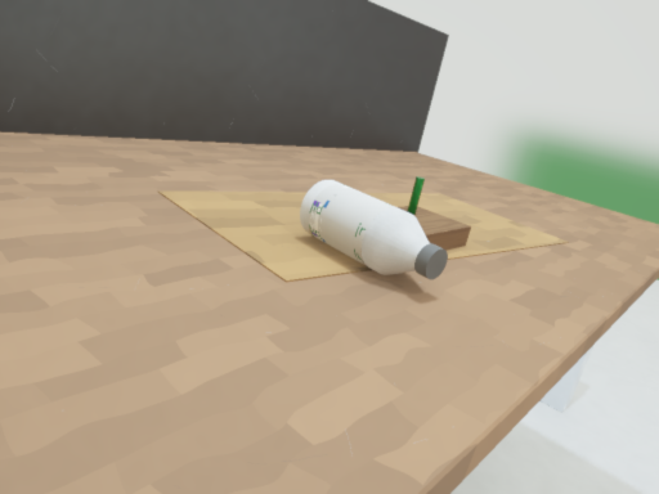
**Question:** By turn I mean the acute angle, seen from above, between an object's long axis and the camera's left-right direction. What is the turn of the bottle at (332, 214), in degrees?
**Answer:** about 49°

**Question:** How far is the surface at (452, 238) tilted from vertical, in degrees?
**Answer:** about 0°

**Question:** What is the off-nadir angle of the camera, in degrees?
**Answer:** about 72°

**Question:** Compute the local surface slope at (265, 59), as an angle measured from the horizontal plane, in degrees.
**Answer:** about 90°

